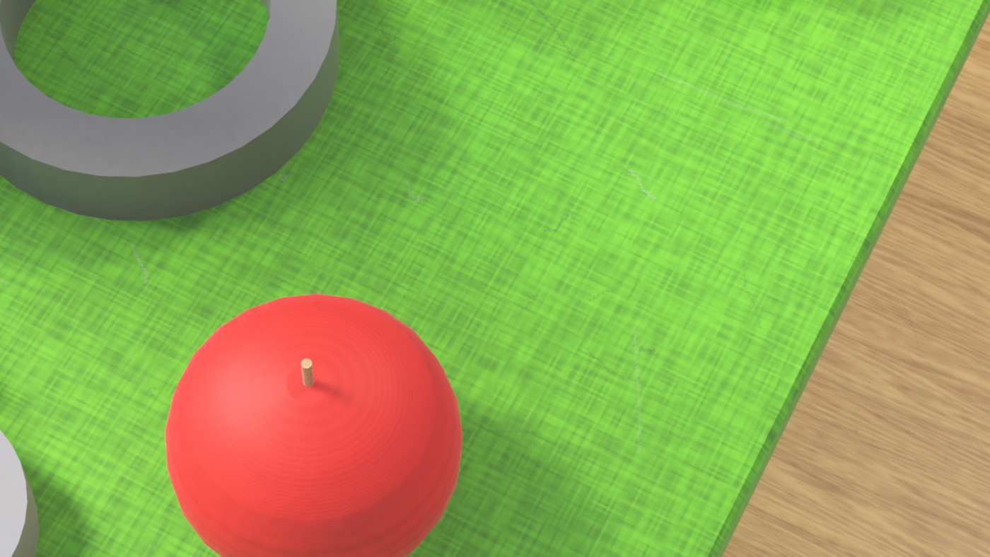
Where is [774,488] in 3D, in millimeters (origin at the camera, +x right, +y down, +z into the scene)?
(173, 130, 1348)

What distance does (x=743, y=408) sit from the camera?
1.926 ft

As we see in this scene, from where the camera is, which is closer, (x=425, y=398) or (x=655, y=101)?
(x=425, y=398)

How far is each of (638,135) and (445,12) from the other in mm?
70

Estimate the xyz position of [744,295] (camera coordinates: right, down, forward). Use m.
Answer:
(0.069, 0.005, 0.604)

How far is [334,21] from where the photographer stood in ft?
2.013

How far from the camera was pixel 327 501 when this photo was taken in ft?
1.668

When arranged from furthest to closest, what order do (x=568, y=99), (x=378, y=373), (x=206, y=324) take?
(x=568, y=99)
(x=206, y=324)
(x=378, y=373)

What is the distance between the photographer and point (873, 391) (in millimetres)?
1382

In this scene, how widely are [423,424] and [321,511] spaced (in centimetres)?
3.2

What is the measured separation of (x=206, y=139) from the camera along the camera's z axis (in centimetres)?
59.4

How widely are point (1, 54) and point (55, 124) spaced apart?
0.093 feet

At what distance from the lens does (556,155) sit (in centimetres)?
62.3

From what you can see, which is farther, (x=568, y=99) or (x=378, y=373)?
(x=568, y=99)

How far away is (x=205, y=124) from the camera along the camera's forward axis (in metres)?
0.596

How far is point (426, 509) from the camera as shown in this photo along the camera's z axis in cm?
52.5

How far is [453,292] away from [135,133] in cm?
9.7

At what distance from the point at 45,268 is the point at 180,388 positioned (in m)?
0.090

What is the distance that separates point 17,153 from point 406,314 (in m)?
0.114

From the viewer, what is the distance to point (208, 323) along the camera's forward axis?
0.594m

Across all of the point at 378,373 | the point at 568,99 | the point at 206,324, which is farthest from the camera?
the point at 568,99

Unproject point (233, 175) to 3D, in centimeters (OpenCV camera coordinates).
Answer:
(-7.2, -2.8, 60.3)
